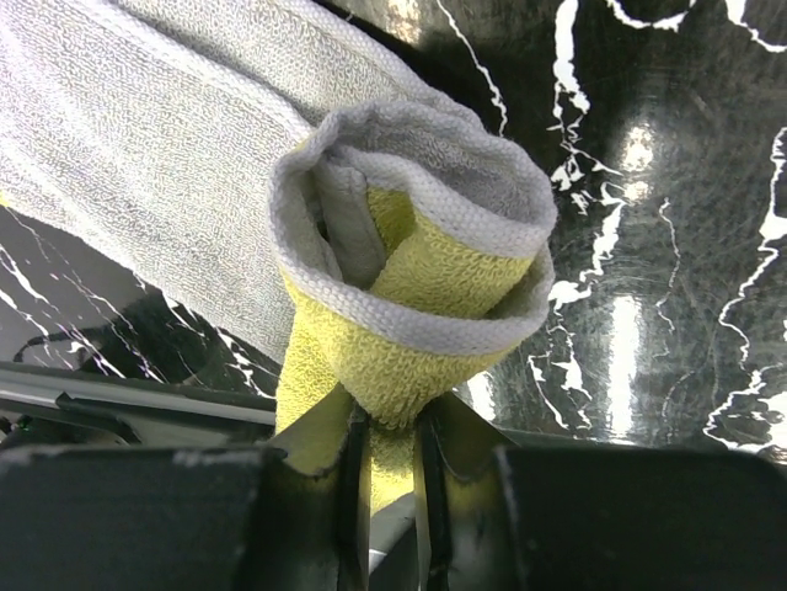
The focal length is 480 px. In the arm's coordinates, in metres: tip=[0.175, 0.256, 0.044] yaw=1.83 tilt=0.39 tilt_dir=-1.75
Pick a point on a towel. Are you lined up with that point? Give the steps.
Towel: at (241, 150)
Where the gripper would land: (427, 293)
Gap right in the image ≈ -0.064 m
Gap up in the image ≈ 0.047 m
Image right, in the arm's axes = (cos(yaw), sin(yaw)) = (cos(1.83), sin(1.83)) = (-0.256, 0.967)
Image up, in the arm's axes = (-sin(yaw), cos(yaw)) = (-0.967, -0.256)
Move = gap right * image right + gap up * image up = -0.064 * (-0.256, 0.967) + 0.047 * (-0.967, -0.256) = (-0.029, -0.074) m
Goal = tip + move = (0.175, 0.256) + (-0.029, -0.074) = (0.146, 0.182) m
Length of the move = sqrt((-0.029)^2 + (-0.074)^2) = 0.079 m
Lined up (within 0.02 m)? 0.079 >= 0.02, so no
